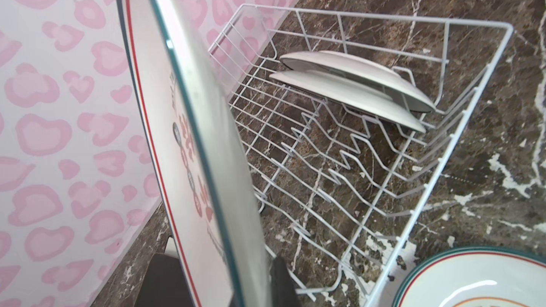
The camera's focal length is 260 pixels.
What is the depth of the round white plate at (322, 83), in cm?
26.2
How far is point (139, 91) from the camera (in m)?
0.171
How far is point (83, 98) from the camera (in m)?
0.450
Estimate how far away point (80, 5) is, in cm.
41.2
